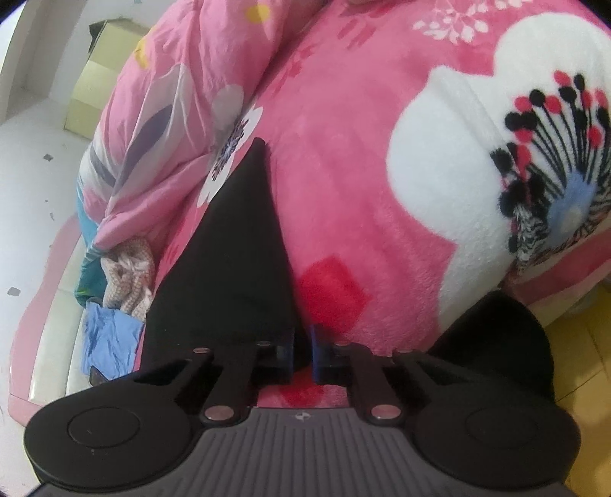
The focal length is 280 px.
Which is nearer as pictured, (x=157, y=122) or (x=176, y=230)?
(x=157, y=122)

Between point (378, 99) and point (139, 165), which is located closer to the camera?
point (378, 99)

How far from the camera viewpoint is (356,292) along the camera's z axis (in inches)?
5.74

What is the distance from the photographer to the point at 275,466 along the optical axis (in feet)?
0.135

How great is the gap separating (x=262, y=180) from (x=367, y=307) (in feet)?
0.588

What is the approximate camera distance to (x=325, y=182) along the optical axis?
18.9cm

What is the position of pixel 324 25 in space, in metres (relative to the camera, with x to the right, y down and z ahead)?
(0.034, -0.428, 0.384)

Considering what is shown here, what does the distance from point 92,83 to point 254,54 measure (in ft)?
6.296

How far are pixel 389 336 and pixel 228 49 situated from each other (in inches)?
20.67

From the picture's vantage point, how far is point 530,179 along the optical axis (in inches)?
3.61

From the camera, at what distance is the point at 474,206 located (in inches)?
4.31

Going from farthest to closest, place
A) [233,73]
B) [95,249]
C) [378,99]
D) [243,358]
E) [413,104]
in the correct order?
[95,249], [233,73], [378,99], [413,104], [243,358]

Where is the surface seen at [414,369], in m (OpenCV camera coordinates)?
(0.032, 0.032, 0.073)

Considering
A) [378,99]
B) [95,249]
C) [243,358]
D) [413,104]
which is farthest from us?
[95,249]

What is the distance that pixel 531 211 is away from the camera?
9.5cm

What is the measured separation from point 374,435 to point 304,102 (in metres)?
0.331

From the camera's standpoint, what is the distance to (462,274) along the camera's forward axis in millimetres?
118

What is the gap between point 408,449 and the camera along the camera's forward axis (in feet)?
0.145

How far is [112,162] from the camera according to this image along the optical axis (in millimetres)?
517

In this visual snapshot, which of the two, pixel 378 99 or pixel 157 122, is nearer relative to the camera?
pixel 378 99

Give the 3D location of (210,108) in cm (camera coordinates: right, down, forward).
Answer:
(-18.0, -28.7, 46.3)

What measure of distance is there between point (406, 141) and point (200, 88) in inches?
18.37

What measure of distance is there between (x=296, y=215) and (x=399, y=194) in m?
0.088
